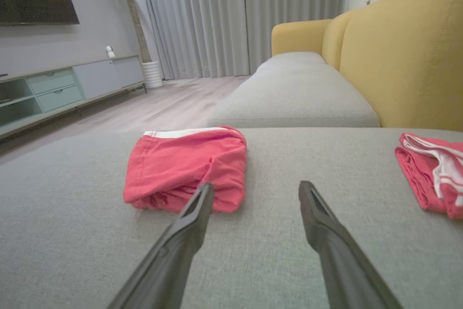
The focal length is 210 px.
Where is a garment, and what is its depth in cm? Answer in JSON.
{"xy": [181, 159], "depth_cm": 27.8}
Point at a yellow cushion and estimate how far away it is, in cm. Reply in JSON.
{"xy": [332, 53], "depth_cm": 166.8}
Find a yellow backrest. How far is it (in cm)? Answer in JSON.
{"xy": [433, 62], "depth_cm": 46.6}
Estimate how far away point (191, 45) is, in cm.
362.0
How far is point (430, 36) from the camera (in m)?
0.458
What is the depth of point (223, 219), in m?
0.232
